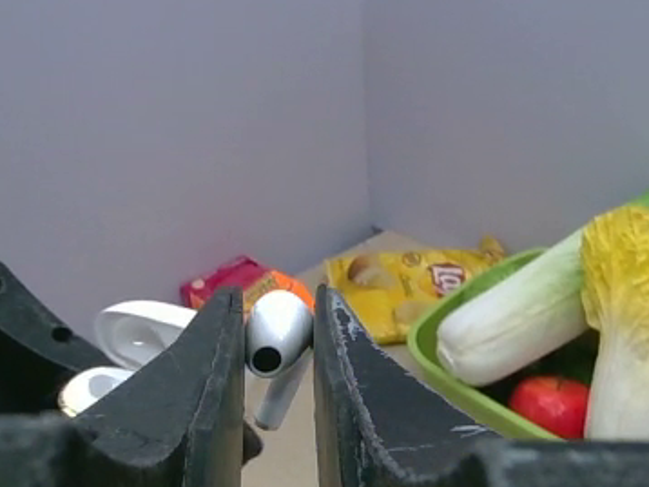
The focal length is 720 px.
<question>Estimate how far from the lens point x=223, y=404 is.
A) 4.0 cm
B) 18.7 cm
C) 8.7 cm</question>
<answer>C)</answer>
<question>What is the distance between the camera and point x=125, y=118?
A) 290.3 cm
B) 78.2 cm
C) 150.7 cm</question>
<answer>B)</answer>
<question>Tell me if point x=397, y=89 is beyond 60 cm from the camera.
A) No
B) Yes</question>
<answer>B)</answer>
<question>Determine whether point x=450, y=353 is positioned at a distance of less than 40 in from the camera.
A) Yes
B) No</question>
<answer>A)</answer>
